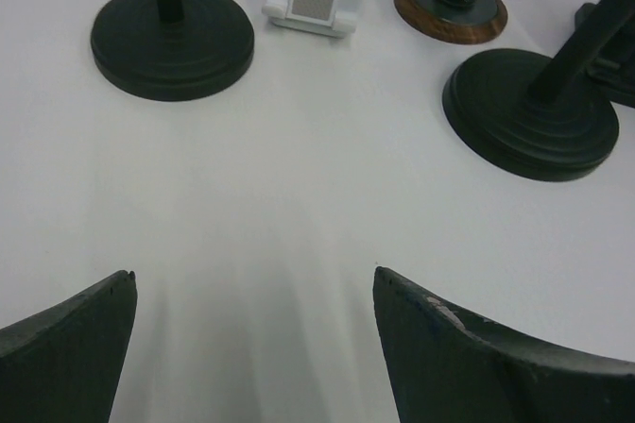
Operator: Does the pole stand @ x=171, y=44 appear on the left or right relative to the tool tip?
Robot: Left
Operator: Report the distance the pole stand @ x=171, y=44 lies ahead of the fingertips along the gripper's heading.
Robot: 182 mm
